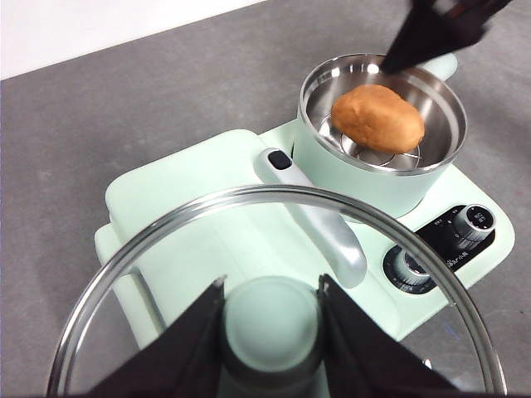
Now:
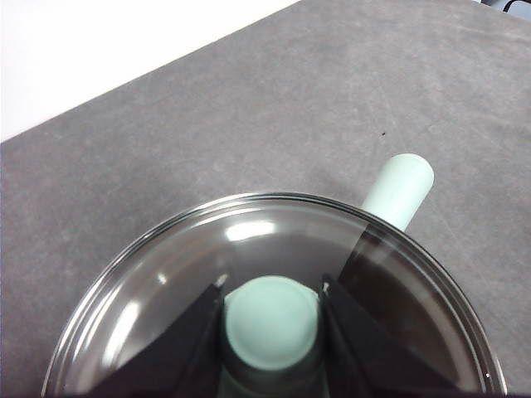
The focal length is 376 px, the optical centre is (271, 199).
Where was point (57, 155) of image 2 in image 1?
[215, 41]
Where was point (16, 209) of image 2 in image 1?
[193, 67]
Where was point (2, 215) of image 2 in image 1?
[185, 69]
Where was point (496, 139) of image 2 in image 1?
[507, 81]
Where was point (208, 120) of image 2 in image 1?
[312, 36]
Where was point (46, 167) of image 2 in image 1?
[208, 47]
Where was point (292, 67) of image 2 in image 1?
[373, 11]
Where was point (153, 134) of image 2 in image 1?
[276, 39]
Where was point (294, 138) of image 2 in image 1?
hidden
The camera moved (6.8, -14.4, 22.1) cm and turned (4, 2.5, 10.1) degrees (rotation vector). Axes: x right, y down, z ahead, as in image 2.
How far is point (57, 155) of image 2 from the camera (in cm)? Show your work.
Same point in image 1: (215, 41)
Lens distortion: small
Corrected for the turn = (215, 41) rotated by (-4, -2.5, -10.1) degrees = (176, 83)
Shift in x = 176 − 57 = 119 px
Pixels from centre = 176 − 271 = -95 px
Depth = (focal length × move right − pixels from centre × move ahead) / shift = (376 × 6.8 − (-95) × 22.1) / 119 = (2556.8 − (-2099.5)) / 119 = 4656.3 / 119 = 39.1 cm
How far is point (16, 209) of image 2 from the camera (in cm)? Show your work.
Same point in image 1: (193, 67)
Lens distortion: small
Corrected for the turn = (193, 67) rotated by (-4, -2.5, -10.1) degrees = (158, 111)
Shift in x = 158 − 16 = 142 px
Pixels from centre = 158 − 271 = -113 px
Depth = (focal length × move right − pixels from centre × move ahead) / shift = (376 × 6.8 − (-113) × 22.1) / 142 = (2556.8 − (-2497.3)) / 142 = 5054.1 / 142 = 35.6 cm
